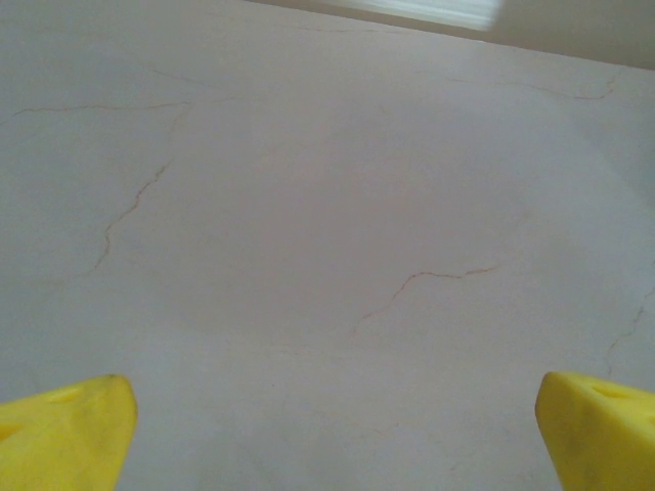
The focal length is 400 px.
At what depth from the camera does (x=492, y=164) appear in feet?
1.193

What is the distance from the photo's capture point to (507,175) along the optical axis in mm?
361

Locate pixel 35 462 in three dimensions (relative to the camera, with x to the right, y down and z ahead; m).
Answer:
(-0.048, 0.036, 0.065)

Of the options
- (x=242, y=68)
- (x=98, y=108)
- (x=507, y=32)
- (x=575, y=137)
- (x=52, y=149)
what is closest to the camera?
(x=52, y=149)

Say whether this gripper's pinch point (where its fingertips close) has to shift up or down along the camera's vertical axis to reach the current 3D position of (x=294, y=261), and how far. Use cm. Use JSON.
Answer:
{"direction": "up", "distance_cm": 2.3}

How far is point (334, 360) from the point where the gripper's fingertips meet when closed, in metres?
0.178

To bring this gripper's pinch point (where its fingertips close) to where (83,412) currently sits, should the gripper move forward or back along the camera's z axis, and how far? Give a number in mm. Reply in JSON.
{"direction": "back", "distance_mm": 17}

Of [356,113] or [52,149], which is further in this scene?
[356,113]

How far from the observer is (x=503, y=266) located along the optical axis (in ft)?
1.042

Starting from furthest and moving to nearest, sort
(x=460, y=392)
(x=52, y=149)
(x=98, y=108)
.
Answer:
1. (x=98, y=108)
2. (x=52, y=149)
3. (x=460, y=392)

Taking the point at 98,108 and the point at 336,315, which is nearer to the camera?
the point at 336,315

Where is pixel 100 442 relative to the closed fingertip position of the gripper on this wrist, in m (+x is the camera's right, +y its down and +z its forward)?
(-0.048, 0.006, -0.012)

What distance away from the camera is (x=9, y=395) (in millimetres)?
231

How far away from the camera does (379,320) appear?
28.3 centimetres

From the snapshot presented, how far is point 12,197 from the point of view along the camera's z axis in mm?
284

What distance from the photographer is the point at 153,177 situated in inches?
12.11

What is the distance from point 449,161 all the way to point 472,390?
19.4cm

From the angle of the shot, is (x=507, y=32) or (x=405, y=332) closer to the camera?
(x=405, y=332)

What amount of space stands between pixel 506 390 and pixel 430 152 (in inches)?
7.99

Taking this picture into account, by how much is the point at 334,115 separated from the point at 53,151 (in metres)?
0.228

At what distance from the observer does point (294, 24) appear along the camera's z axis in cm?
41.1

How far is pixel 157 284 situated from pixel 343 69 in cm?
26.6

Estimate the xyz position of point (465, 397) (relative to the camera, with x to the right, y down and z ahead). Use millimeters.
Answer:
(92, 102, 268)

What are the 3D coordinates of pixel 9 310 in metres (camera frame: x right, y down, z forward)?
(-0.201, 0.041, 0.251)

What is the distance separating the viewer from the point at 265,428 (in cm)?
24.2

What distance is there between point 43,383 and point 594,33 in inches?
23.52

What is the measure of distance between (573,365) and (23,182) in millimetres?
423
